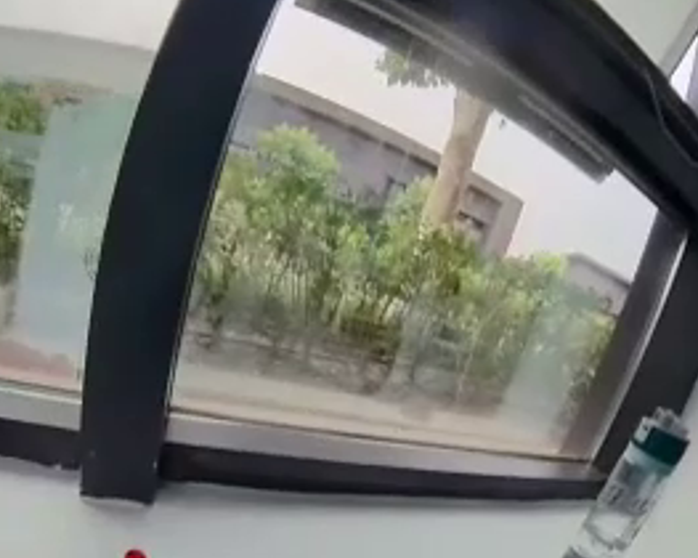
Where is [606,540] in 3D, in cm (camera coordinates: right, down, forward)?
(32.9, 30.9, 37.0)

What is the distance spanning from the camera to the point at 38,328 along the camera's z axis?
1.363 ft

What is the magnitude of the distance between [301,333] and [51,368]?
0.32 metres

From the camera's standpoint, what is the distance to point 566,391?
72.1 cm

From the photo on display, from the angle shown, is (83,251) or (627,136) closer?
(83,251)

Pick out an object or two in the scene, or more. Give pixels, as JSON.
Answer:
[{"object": "clear bottle", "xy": [622, 500]}]

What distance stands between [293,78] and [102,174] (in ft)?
0.79

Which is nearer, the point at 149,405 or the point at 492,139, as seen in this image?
the point at 149,405

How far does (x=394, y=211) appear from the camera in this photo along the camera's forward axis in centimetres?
55.7

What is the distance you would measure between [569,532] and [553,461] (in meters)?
0.19

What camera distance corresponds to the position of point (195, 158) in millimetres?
335

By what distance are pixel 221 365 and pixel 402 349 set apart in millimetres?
260

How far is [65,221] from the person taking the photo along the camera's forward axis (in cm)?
41.3

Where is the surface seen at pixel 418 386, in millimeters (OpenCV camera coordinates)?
(108, 165, 603)

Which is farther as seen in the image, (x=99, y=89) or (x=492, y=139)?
(x=492, y=139)

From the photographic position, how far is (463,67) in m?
0.56

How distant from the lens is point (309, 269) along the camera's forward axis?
52.8cm

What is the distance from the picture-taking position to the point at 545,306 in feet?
2.19
